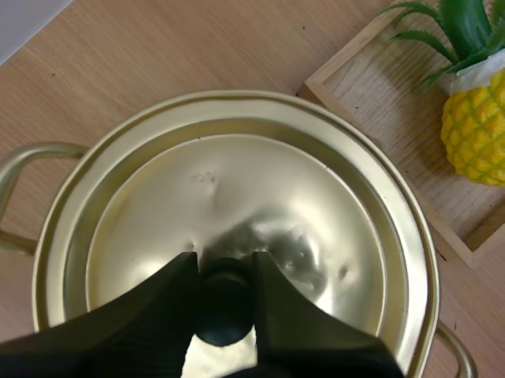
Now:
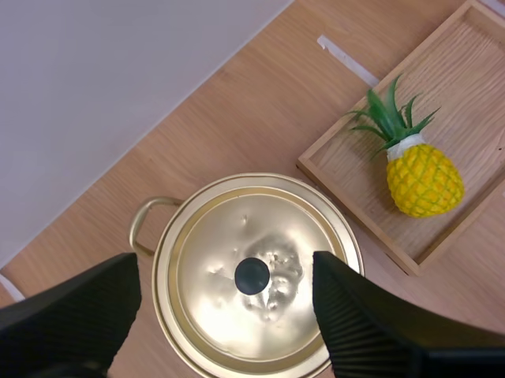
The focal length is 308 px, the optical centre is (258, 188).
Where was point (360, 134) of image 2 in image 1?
[400, 48]
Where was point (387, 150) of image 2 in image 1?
[455, 75]
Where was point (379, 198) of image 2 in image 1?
[420, 152]
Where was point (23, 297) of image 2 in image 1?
out of view
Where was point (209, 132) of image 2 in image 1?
[156, 32]
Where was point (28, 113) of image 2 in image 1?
out of view
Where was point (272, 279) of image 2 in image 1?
hidden
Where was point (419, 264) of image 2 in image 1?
[474, 250]
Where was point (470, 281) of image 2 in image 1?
out of view
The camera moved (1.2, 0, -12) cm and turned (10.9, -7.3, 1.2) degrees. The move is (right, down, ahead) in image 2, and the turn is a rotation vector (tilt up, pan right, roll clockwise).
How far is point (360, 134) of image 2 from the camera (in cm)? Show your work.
Same point in image 1: (400, 48)
Lens distortion: small
Without the rotation = (400, 48) rotated by (-10.9, 7.3, -1.2) degrees = (437, 104)
Disparity in x = 437 - 360 = 77 px
Pixels from centre = 437 - 258 = 179 px
Depth = (focal length × move right - pixels from centre × move ahead) / disparity = (308 × 1.2 - 179 × (-12)) / 77 = (369.6 - (-2148)) / 77 = 2517.6 / 77 = 32.7 cm
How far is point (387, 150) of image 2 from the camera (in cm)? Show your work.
Same point in image 1: (455, 75)
Lens distortion: small
Without the rotation = (455, 75) rotated by (-10.9, 7.3, -1.2) degrees = (501, 126)
Disparity in x = 501 - 387 = 114 px
Pixels from centre = 501 - 258 = 243 px
Depth = (focal length × move right - pixels from centre × move ahead) / disparity = (308 × 1.2 - 243 × (-12)) / 114 = (369.6 - (-2916)) / 114 = 3285.6 / 114 = 28.8 cm
